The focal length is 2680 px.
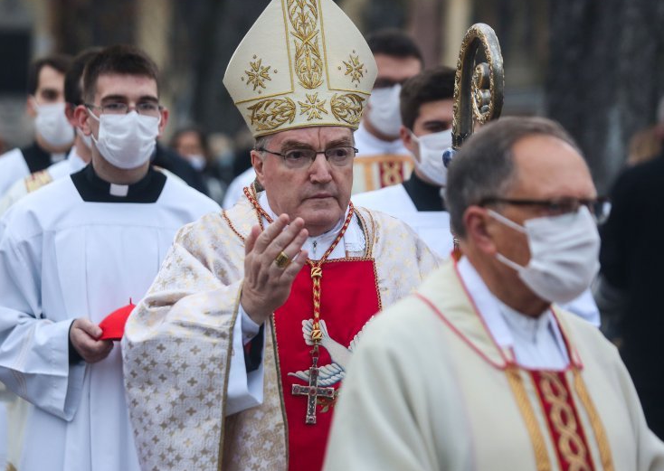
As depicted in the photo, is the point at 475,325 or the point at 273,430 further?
the point at 273,430

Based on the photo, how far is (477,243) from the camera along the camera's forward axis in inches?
258

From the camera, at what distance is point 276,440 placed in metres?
8.25

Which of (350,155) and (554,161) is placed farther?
(350,155)

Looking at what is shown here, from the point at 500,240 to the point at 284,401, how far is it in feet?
7.04

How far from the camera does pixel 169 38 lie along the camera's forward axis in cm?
7286

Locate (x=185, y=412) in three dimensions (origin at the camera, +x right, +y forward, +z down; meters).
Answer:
(-0.45, 8.28, 0.55)

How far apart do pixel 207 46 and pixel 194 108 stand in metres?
2.11

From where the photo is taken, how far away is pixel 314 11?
30.1 feet

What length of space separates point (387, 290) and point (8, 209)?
302cm

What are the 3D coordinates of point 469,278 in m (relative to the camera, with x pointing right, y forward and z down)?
(0.34, 6.64, 0.11)

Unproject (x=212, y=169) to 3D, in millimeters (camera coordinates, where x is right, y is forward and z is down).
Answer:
(-1306, 29232, -720)

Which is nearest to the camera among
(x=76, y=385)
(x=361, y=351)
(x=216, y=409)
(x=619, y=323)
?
(x=361, y=351)

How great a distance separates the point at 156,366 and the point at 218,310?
32 cm

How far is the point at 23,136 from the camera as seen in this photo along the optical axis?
78.8 metres

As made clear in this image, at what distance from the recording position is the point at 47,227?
10.5 meters

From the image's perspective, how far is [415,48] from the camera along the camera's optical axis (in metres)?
14.5

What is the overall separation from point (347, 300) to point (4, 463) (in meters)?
3.74

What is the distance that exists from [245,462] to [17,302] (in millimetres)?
2368

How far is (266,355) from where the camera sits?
8.49m

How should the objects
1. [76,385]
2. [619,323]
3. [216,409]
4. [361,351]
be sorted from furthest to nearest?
1. [619,323]
2. [76,385]
3. [216,409]
4. [361,351]

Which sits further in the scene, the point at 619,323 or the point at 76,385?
the point at 619,323

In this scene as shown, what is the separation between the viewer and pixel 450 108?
1169 cm
